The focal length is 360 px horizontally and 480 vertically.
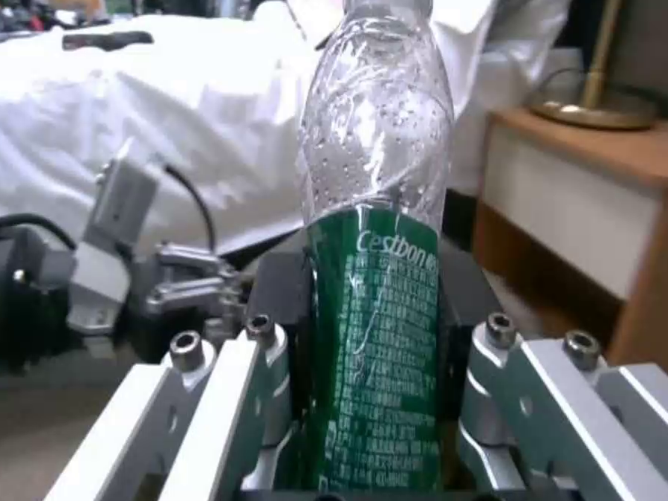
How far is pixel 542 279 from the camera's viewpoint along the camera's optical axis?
1049 mm

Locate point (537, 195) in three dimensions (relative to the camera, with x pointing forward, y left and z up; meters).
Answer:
(0.747, -0.421, 0.086)

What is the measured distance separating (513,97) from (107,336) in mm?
878

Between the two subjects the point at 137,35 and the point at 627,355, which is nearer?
the point at 627,355

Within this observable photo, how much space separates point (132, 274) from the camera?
25.1 centimetres

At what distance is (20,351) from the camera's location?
233 millimetres

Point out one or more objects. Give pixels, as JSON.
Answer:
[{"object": "bottle", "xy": [377, 297]}]

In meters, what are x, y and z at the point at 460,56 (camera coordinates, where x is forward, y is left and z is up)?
(0.699, -0.244, 0.281)

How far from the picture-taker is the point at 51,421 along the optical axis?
0.711m

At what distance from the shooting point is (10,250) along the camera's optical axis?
0.757 ft

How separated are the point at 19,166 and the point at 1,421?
1.358ft

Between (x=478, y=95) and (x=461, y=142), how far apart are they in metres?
0.084

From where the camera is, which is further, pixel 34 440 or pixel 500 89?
pixel 500 89

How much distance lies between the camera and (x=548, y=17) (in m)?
0.819

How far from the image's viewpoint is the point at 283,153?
2.232ft

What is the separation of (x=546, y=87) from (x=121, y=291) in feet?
3.095

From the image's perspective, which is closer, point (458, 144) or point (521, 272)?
point (458, 144)

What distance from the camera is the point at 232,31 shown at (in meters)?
0.776
